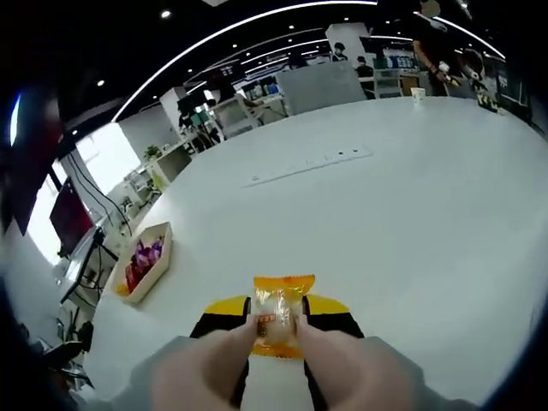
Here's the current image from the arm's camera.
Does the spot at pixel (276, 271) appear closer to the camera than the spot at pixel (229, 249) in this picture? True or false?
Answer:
True.
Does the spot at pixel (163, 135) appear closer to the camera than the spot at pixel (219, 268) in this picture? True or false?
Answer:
False.
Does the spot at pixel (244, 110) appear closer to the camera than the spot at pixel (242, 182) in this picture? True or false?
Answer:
False.
